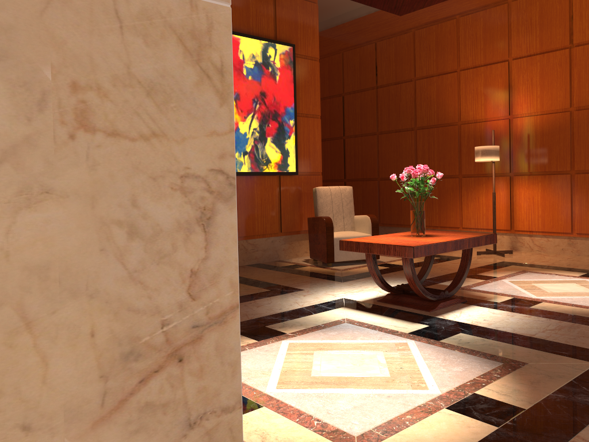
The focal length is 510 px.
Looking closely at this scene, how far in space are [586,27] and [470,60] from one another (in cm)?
158

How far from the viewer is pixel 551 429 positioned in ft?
6.52

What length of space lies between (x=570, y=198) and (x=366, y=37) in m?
4.45

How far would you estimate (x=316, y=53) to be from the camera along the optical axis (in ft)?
23.4

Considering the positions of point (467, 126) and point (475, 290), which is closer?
point (475, 290)

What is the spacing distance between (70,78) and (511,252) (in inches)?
280

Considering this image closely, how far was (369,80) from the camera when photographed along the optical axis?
9.02 meters

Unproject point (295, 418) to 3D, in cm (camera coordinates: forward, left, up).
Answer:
(214, -1, -91)

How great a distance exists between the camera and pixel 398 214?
864 cm

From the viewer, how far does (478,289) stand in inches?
182

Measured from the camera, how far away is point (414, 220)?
4.19 meters

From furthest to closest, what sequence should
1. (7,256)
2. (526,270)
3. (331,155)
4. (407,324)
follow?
1. (331,155)
2. (526,270)
3. (407,324)
4. (7,256)

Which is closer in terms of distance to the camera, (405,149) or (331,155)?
(405,149)

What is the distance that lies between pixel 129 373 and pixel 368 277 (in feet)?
16.3

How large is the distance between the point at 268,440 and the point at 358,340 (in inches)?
52.6

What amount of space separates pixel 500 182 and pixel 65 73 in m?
7.46

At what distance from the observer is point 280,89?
21.8 ft

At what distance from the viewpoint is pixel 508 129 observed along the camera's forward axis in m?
7.13

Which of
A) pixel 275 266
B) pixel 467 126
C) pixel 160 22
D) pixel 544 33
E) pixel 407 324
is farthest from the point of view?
pixel 467 126

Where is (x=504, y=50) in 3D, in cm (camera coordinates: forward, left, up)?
(714, -294, 210)

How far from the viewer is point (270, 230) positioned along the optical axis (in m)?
6.63

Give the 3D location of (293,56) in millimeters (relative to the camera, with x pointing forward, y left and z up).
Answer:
(6774, 19, 1912)

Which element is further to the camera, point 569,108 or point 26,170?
point 569,108
